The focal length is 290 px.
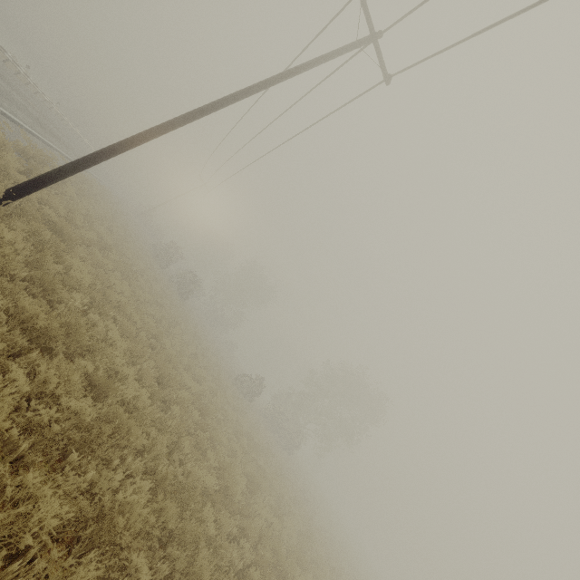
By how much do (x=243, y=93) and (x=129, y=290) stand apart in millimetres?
8498

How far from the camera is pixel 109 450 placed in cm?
468

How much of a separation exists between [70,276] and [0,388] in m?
5.18

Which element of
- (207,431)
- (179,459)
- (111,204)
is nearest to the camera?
(179,459)

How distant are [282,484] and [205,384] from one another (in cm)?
791

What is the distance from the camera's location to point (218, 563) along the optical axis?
5586 mm

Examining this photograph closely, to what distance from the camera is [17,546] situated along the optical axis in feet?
8.91

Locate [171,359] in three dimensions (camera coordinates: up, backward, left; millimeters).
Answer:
(-2768, -11578, 4722)

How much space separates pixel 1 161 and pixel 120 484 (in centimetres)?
889

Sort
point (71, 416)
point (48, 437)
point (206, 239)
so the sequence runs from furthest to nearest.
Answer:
point (206, 239) → point (71, 416) → point (48, 437)

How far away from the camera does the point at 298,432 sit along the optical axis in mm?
31344

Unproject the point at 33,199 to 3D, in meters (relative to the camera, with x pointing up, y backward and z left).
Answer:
(2.69, -8.64, 7.63)

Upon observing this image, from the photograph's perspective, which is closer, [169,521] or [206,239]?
[169,521]

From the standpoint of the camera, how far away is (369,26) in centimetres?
933

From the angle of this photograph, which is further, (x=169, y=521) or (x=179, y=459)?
(x=179, y=459)

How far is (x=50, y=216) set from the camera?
370 inches

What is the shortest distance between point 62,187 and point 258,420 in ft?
74.2

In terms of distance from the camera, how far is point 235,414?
16.1m

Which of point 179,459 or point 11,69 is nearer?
point 179,459
